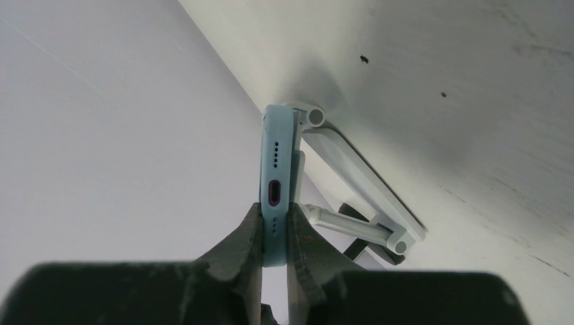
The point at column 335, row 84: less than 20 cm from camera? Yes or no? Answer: Yes.
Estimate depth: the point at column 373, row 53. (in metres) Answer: The depth is 0.086 m.
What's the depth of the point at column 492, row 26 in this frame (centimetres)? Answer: Around 5.2 cm.
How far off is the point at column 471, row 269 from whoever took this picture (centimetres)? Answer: The camera is 20.7 cm from the point at column 471, row 269.
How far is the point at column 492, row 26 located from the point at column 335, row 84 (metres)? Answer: 0.075 m or so.
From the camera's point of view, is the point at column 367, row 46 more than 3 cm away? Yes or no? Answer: Yes.
